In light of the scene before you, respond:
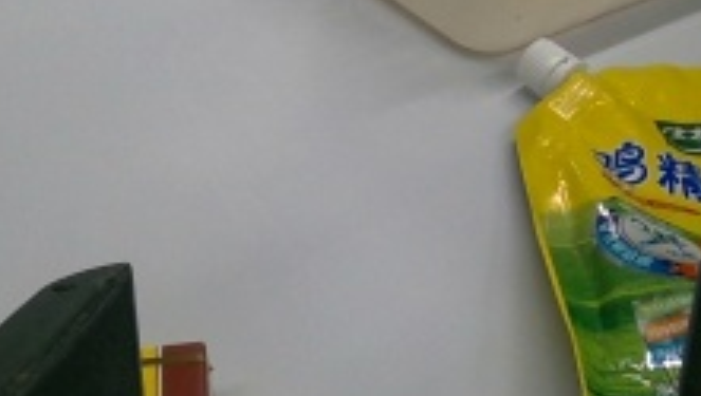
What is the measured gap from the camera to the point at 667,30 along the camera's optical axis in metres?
0.348

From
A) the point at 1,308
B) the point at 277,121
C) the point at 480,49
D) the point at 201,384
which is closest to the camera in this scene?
the point at 201,384

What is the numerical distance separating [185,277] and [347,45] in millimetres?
149

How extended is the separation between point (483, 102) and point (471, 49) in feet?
0.132

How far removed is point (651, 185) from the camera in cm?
24.5

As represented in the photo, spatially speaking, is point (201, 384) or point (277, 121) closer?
point (201, 384)

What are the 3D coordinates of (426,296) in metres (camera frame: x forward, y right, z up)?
(0.212, 0.023, -0.031)

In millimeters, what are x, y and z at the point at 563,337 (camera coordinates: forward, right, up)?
(204, 63, -42)

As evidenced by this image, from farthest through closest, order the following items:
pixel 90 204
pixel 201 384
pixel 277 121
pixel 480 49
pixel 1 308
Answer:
pixel 480 49
pixel 277 121
pixel 90 204
pixel 1 308
pixel 201 384

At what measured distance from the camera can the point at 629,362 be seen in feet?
0.555

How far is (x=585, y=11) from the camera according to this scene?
32.9 cm

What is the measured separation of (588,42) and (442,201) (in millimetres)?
140

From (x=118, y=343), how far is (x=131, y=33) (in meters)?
0.255

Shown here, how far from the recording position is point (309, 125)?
273 mm

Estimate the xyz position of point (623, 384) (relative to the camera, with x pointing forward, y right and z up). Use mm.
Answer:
(165, 66, -46)

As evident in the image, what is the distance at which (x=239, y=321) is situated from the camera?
20.0cm

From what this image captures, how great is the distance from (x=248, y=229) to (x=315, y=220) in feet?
0.074

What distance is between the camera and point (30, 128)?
26.0 centimetres

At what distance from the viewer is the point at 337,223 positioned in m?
0.233

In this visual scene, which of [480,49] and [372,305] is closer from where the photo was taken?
[372,305]

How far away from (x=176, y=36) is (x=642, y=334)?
23.3 centimetres

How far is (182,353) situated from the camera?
163 mm

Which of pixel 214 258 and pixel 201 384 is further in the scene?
pixel 214 258
